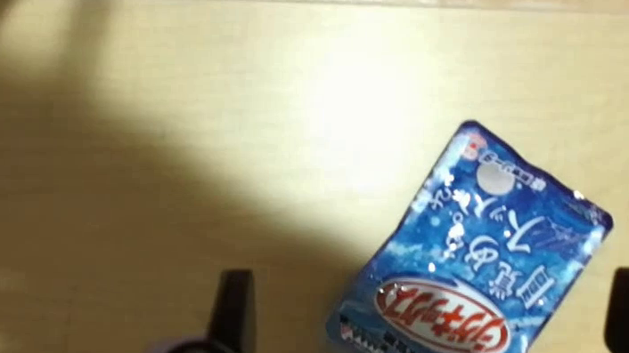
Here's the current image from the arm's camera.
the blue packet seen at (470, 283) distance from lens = 11.9 inches.
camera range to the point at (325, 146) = 12.0 inches.
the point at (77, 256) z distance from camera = 11.7 inches.
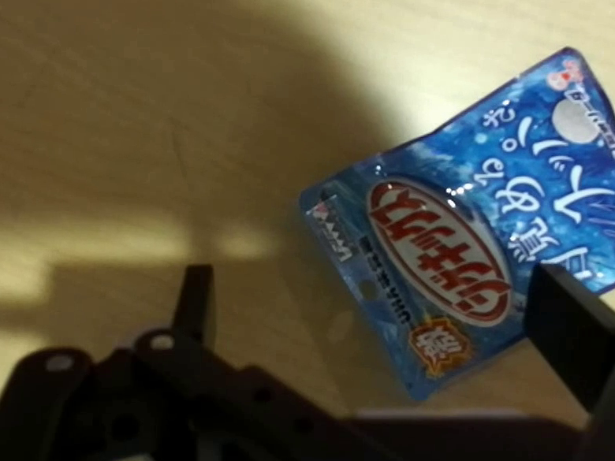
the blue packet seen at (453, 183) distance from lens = 8.8 inches.
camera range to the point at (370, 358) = 9.0 inches.
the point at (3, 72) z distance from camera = 9.2 inches.
